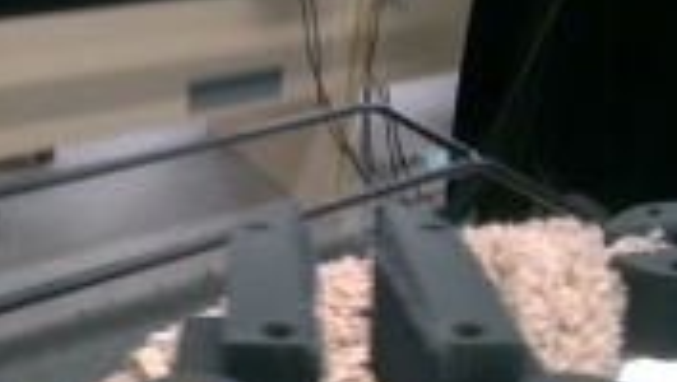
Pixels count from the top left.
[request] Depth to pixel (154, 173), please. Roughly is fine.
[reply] 2.08 meters.
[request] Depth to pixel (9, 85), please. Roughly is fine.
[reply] 1.36 meters.
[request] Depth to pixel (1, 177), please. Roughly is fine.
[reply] 1.95 meters.
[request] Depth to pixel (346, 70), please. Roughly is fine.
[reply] 1.77 meters.
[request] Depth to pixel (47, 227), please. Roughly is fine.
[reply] 1.80 meters.
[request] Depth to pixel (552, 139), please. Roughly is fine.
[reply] 1.64 meters.
